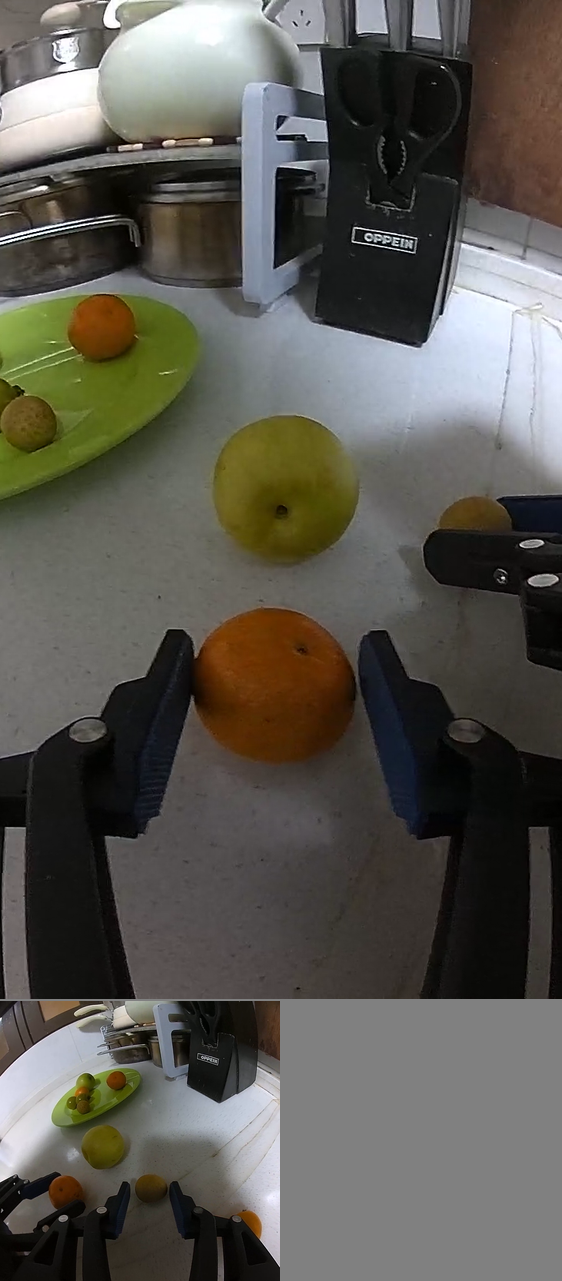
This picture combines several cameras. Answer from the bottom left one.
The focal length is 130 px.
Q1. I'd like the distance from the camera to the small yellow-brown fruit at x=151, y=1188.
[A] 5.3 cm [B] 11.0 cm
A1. B

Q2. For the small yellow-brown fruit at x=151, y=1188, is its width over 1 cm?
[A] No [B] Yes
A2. B

